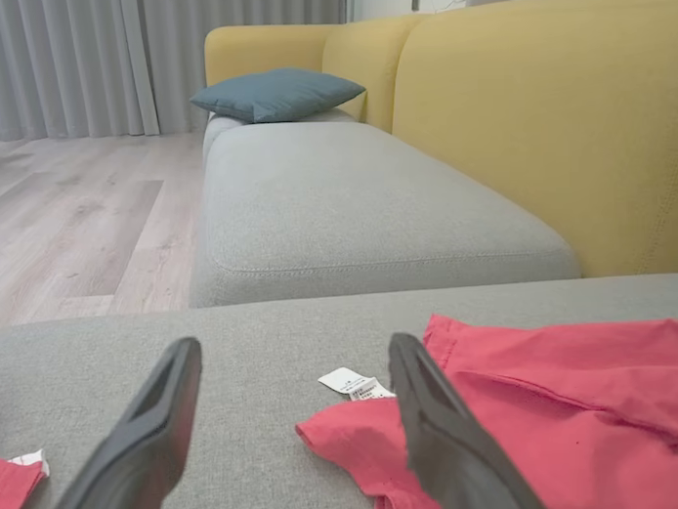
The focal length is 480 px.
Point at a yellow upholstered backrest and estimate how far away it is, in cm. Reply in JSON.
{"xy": [658, 108], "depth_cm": 59.0}
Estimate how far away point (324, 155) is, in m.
1.06
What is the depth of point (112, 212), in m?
1.92
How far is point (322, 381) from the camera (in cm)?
34.2
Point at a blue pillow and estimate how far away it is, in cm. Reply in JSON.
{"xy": [285, 94], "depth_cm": 163.6}
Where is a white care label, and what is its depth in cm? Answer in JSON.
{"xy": [346, 382], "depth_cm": 33.9}
